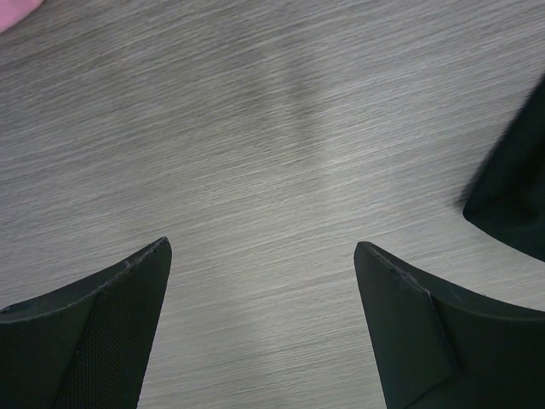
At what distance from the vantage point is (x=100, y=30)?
0.720ft

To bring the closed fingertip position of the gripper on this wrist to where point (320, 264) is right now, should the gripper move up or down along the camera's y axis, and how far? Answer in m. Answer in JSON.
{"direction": "down", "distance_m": 0.031}

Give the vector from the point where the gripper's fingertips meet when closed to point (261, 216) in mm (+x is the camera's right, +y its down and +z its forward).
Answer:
(-6, -11, 118)

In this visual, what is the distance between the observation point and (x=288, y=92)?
0.762 ft

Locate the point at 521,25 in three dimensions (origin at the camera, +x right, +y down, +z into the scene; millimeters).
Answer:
(161, -117, 215)

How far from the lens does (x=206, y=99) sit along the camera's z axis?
0.771 ft

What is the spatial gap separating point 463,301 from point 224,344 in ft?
0.912

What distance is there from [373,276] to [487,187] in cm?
18.4

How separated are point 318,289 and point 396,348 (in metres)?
0.190

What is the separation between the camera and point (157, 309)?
0.131m

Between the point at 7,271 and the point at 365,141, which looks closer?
the point at 365,141

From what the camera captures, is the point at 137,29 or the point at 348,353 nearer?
the point at 137,29

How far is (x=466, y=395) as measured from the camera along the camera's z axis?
7.2 cm

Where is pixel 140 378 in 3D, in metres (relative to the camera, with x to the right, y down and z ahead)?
(-0.045, 0.059, 0.113)

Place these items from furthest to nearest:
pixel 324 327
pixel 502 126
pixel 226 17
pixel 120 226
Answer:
pixel 324 327, pixel 120 226, pixel 502 126, pixel 226 17

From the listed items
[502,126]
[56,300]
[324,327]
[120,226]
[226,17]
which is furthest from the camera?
[324,327]

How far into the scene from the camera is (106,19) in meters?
0.217

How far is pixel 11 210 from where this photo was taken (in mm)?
270

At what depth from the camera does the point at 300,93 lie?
0.763 ft

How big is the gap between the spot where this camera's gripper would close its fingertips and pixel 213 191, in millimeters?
123

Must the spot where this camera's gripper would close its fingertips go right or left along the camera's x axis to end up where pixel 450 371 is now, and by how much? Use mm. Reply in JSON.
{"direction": "right", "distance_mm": 43}

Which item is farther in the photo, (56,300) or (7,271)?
(7,271)

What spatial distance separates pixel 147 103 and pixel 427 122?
200 millimetres

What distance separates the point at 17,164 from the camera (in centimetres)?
25.5

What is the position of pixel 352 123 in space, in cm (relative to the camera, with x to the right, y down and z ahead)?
(5.7, -5.9, 24.0)

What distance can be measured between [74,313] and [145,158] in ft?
0.635

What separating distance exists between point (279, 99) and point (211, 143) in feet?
0.194
